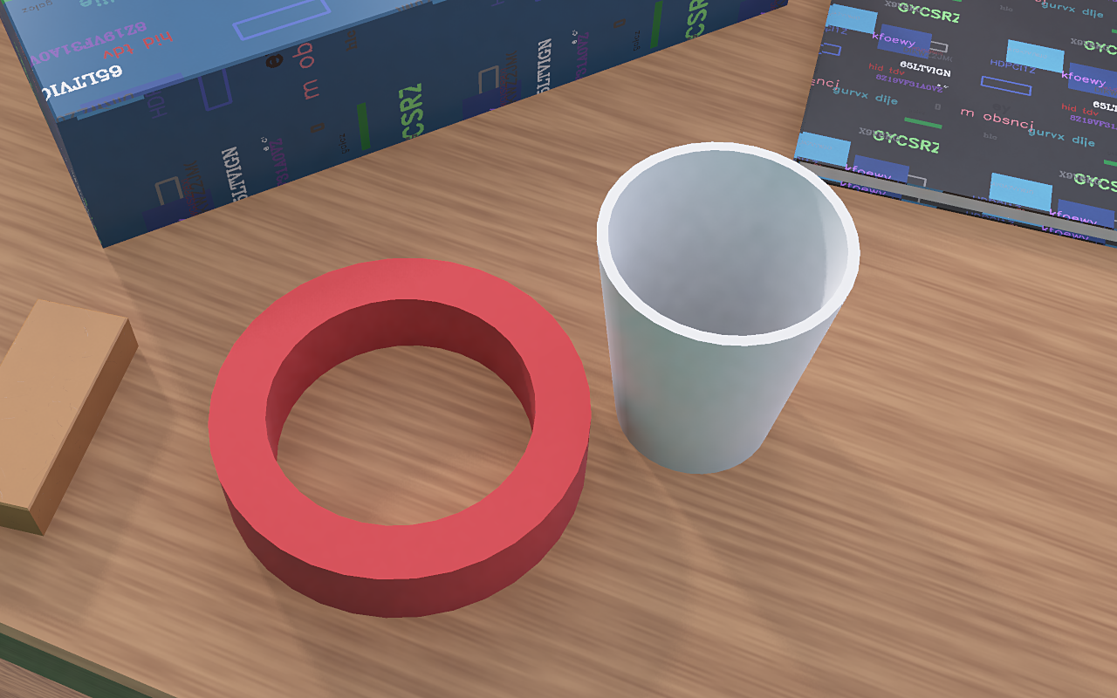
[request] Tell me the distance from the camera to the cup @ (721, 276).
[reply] 41.0 centimeters.
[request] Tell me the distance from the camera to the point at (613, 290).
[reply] 35.1 centimeters.
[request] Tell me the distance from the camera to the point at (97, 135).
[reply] 41.4 centimeters.
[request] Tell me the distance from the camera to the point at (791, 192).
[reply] 37.7 centimeters.
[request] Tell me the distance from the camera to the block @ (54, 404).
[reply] 39.8 centimeters.
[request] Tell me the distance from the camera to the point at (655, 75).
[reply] 50.6 centimeters.
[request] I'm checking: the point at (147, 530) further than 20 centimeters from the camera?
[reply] Yes.
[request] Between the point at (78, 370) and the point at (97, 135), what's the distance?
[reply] 7.1 centimeters.
